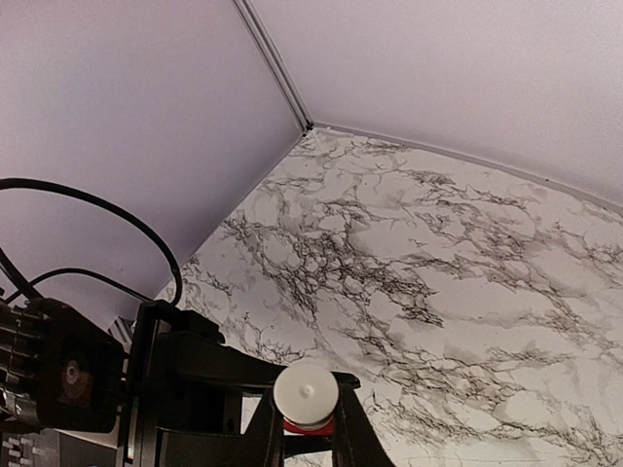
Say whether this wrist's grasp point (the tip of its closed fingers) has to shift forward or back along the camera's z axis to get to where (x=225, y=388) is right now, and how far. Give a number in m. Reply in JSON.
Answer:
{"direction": "forward", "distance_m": 0.051}

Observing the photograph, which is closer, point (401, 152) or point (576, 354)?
point (576, 354)

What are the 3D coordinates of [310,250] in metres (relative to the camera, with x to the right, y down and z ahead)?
(0.013, 0.037, 0.627)

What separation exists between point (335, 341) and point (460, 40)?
1.713ft

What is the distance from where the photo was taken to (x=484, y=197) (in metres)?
0.53

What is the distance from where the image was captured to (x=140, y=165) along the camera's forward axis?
67.5 centimetres

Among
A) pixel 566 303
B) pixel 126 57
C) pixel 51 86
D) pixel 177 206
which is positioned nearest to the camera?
pixel 566 303

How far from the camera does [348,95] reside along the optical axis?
0.75 metres

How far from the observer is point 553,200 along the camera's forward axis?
46.6cm

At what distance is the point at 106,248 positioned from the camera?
0.67 metres

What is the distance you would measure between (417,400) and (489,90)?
0.50 meters

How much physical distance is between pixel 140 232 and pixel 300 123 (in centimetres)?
53.7

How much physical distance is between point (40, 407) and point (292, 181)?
28.99 inches

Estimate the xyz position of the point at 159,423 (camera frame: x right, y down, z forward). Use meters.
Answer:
(-0.059, 0.080, 0.114)

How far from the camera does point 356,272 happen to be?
0.56 m

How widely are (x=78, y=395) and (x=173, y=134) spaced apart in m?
0.72

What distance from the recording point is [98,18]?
19.44 inches

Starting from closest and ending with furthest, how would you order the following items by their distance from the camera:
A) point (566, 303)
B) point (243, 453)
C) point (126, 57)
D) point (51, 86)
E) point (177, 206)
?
point (243, 453), point (566, 303), point (51, 86), point (126, 57), point (177, 206)

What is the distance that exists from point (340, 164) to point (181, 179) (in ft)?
1.22

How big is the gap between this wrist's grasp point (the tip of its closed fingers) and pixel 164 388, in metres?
0.07

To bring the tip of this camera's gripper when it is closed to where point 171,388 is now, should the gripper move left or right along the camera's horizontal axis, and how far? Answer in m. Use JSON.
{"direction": "left", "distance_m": 0.058}

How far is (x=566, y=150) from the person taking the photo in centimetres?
44.0

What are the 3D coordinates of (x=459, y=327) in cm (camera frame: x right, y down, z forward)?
(22.1, 13.6, 42.5)

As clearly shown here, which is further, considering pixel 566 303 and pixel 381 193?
pixel 381 193

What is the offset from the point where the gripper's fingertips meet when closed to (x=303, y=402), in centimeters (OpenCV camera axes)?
(-0.1, -0.9, -1.7)

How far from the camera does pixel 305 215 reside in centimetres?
68.8

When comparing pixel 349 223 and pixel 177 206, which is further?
pixel 177 206
